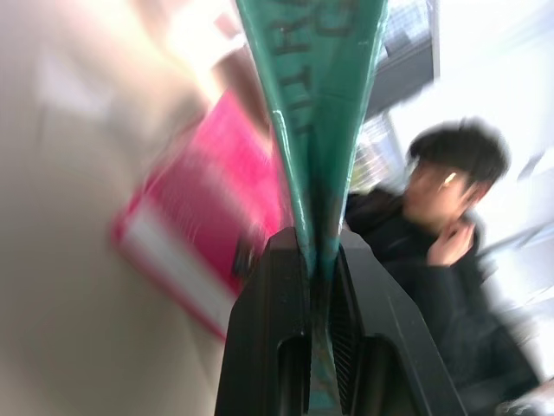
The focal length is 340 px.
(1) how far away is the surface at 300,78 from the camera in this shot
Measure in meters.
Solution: about 0.072 m
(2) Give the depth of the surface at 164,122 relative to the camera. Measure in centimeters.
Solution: about 23.5 cm
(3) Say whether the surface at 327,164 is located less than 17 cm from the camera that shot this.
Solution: yes
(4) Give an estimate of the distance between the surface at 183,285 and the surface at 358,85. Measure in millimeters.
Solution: about 149 mm
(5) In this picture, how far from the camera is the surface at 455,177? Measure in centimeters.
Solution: about 82.7 cm
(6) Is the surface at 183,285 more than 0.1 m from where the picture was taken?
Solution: yes
